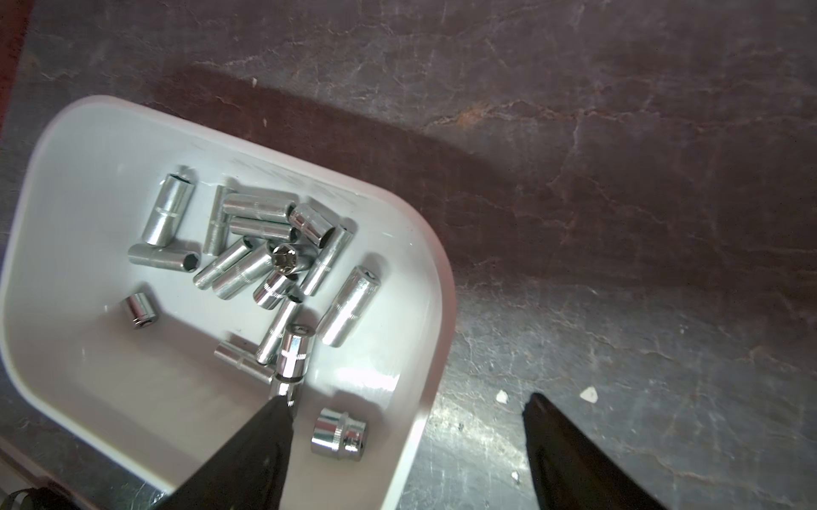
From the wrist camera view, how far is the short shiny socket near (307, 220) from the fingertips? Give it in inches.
Around 5 in, I'd say.
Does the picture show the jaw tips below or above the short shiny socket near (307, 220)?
In the picture, the jaw tips are below the short shiny socket near (307, 220).
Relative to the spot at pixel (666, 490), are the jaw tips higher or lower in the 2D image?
The jaw tips are higher in the 2D image.
